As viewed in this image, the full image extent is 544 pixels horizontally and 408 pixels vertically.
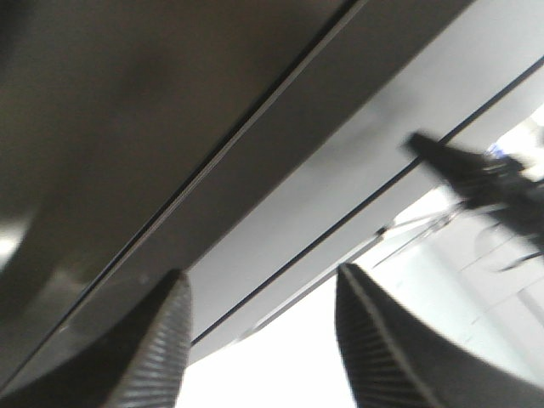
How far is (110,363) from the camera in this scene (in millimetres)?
72

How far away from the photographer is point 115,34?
128 millimetres

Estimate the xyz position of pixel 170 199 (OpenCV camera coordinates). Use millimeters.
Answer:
(-40, 6, 188)

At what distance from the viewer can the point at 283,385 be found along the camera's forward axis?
1.413 metres

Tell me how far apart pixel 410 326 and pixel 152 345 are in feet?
0.166

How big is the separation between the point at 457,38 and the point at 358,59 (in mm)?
58

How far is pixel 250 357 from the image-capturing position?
1.409 metres

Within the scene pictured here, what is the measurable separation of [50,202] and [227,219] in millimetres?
81

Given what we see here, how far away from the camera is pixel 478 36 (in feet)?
0.659

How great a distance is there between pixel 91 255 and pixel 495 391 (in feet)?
0.622

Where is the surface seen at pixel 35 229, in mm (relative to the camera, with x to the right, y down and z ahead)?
(-100, 19, 189)

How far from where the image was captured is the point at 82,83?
14.1 centimetres

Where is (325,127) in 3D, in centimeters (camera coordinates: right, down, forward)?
(2.9, -2.6, 18.9)

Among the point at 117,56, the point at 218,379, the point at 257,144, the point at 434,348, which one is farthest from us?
the point at 218,379

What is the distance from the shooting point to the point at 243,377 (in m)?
1.332

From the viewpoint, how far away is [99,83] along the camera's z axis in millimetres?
141

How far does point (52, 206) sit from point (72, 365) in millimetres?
124

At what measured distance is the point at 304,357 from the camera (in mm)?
1574

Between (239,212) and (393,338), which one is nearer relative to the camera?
(393,338)

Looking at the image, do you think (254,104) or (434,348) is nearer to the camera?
(434,348)

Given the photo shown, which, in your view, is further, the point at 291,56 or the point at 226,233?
the point at 226,233

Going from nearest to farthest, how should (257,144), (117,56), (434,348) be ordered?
(434,348), (117,56), (257,144)

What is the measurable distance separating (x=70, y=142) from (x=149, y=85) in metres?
0.040
